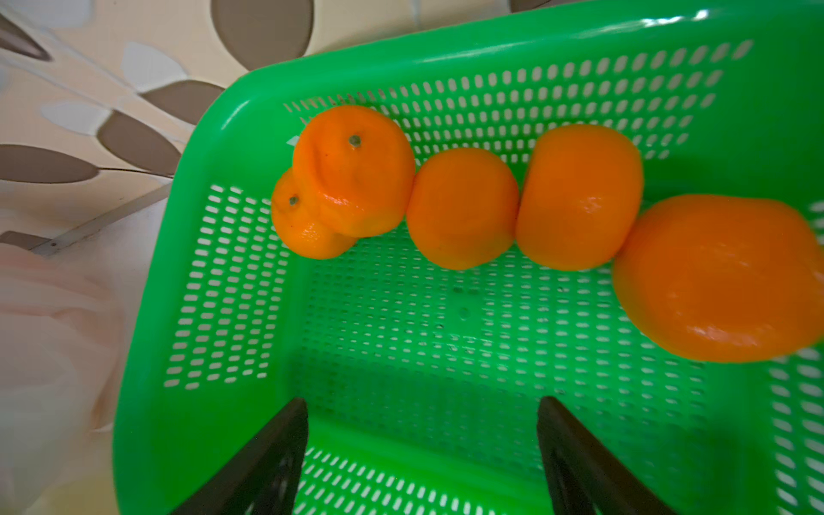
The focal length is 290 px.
How far is the basket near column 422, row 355 beyond where the jaws currently end, along the gripper axis, in centimetres?

About 9.9 cm

On which side, left or right, of the fingers is the orange near column 719, row 265?

Right

Estimate depth: the orange near column 719, row 265. Measure in centimetres.

About 12.5 cm

I need the distance from the fingertips to the white bag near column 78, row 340. Measure in centimetres.

About 41.3 cm

